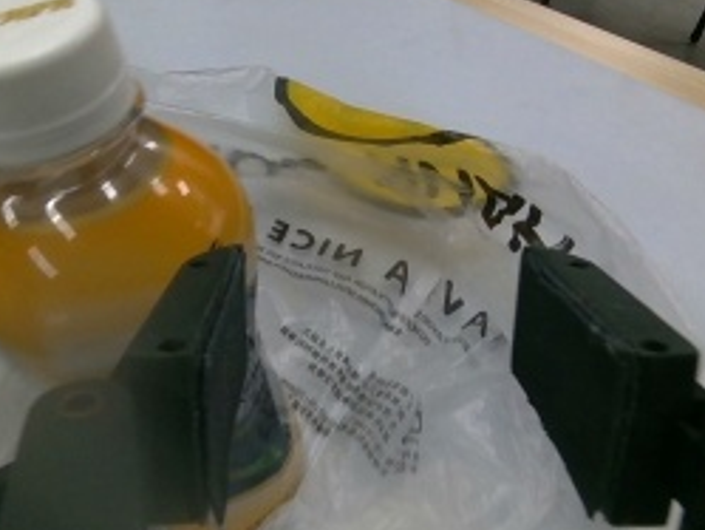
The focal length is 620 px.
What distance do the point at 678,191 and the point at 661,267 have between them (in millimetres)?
54

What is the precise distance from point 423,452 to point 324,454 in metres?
0.034

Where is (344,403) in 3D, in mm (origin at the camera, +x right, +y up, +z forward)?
(-3, -50, 223)

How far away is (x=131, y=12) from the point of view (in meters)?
0.444

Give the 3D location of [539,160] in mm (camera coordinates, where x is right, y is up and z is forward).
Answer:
(95, 54, 318)

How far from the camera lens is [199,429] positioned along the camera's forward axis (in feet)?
0.234

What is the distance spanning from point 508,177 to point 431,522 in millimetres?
132

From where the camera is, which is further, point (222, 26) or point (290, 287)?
point (222, 26)

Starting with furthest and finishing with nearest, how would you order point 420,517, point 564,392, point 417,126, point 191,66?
1. point 191,66
2. point 417,126
3. point 420,517
4. point 564,392

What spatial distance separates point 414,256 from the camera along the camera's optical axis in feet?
0.882

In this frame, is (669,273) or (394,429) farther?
(669,273)

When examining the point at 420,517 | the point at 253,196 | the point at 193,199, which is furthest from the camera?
the point at 253,196

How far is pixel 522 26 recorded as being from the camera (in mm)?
437

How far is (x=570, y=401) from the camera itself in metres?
0.087

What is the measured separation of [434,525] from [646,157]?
0.222 meters

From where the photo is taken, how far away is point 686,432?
73mm

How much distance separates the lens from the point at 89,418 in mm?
65

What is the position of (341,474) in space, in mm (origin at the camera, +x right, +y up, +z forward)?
(-4, -70, 207)

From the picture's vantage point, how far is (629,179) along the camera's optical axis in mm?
307

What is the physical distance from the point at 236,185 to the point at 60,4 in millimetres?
46

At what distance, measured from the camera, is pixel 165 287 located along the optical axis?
0.349 feet

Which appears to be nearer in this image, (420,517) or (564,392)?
(564,392)

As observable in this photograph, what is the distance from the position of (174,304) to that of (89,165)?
3.6 centimetres
